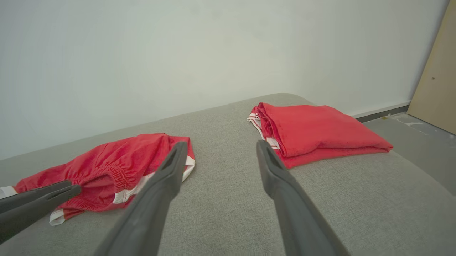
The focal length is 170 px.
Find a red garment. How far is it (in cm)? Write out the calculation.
Location: (311, 133)
Opposite edges: (261, 134), (385, 140)
Apparent span = √((385 - 261)² + (140 - 134)²) = 124 px
True span ≈ 20.9 cm
Distance = focal length · true span / apparent span = 170 · 20.9 / 124 = 28.7 cm
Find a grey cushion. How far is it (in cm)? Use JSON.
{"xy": [387, 207], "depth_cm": 21.0}
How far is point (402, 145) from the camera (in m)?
0.68
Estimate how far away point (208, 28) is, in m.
0.57
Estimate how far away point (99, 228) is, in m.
0.23
